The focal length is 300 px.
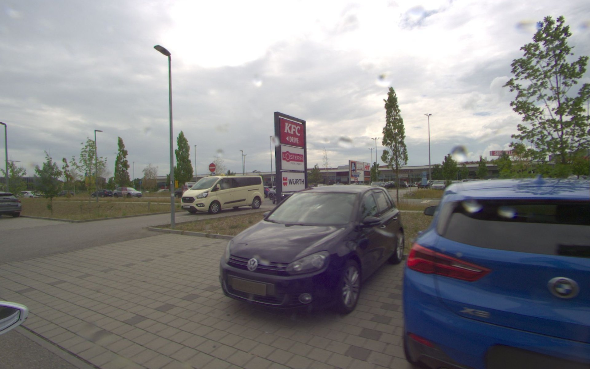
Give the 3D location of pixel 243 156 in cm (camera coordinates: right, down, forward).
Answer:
(-878, -542, 5096)

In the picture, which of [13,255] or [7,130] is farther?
[7,130]

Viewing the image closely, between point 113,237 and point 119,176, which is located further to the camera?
point 119,176

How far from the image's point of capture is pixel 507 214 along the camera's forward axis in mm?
1935

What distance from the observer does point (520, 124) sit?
30.0ft

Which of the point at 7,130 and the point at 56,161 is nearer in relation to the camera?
the point at 7,130

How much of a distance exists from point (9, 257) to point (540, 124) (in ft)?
44.5

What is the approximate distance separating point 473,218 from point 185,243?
730 cm

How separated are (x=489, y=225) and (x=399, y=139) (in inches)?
698

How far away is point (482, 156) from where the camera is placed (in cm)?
5861

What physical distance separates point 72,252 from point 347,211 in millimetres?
6483

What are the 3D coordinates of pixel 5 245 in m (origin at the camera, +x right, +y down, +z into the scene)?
(-7.84, 1.44, 8.15)

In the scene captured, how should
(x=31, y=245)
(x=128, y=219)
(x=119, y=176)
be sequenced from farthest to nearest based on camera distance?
1. (x=119, y=176)
2. (x=128, y=219)
3. (x=31, y=245)

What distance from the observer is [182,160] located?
3004 cm

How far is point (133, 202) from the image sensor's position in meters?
27.0

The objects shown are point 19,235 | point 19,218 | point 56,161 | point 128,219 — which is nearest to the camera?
point 19,235

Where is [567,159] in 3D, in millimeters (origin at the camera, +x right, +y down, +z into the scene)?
(7257, -777, 8053)

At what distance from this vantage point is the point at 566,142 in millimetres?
7630

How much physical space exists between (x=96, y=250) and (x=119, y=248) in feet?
1.61

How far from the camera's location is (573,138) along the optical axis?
741 centimetres

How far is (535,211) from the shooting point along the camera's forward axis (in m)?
1.85

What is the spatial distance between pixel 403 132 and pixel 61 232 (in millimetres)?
17304

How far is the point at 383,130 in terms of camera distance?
18592 millimetres
